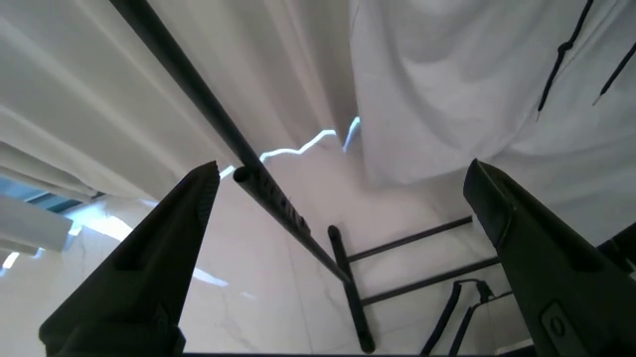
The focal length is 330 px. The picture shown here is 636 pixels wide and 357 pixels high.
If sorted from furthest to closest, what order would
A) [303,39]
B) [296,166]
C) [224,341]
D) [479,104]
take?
[296,166] → [224,341] → [303,39] → [479,104]

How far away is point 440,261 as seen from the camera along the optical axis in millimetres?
1002

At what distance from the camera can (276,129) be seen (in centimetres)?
124.5

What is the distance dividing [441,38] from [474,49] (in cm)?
4.5

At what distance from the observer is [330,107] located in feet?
3.680

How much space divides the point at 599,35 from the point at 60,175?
1.546 m

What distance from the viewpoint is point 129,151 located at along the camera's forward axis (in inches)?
45.16

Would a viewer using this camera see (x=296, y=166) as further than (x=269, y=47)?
Yes

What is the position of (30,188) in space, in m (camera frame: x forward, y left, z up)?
(1.258, 1.127, -0.033)

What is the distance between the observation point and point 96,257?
1316mm

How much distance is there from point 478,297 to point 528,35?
0.804 metres

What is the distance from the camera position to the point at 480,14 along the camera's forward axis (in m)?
0.355

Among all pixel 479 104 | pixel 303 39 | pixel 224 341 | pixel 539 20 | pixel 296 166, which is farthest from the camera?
pixel 296 166

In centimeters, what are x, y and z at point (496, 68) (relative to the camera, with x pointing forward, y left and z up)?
(40.9, -23.0, 14.3)

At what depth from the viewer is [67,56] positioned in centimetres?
81.4

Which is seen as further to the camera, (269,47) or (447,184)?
(447,184)

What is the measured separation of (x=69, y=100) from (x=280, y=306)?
2.937ft

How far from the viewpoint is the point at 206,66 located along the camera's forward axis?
0.964m

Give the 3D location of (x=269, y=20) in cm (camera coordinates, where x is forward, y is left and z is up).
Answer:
(89.2, 12.9, 44.5)

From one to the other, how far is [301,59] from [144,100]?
1.637ft

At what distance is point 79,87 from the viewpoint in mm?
900

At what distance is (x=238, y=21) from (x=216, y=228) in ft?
2.443

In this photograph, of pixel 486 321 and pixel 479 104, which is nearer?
pixel 479 104
